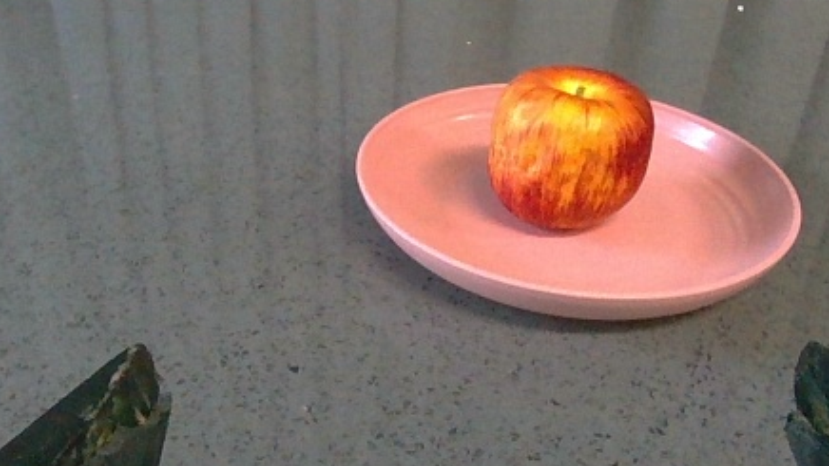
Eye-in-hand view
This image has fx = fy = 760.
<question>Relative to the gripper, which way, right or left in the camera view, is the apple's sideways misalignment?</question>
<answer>right</answer>
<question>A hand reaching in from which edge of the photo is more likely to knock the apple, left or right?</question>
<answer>right</answer>
